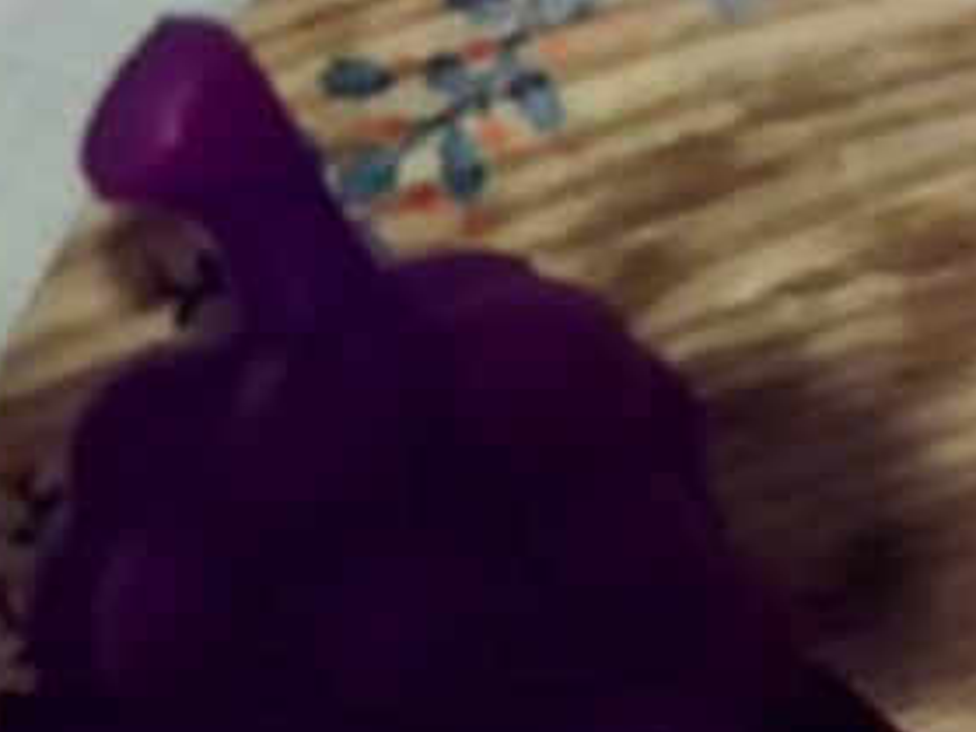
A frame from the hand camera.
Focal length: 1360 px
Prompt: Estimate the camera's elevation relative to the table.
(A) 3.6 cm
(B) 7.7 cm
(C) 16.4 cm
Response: (C)

